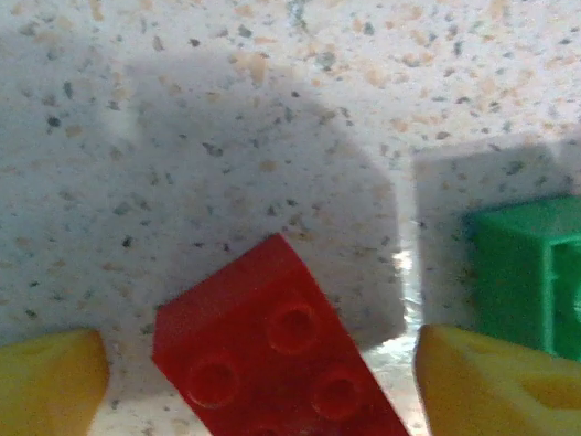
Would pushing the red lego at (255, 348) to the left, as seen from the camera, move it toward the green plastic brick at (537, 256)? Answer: No
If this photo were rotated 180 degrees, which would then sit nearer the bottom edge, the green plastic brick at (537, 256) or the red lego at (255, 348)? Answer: The green plastic brick
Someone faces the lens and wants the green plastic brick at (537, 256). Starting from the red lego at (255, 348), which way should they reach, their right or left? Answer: Left
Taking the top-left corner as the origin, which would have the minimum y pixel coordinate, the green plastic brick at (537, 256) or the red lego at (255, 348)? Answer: The green plastic brick
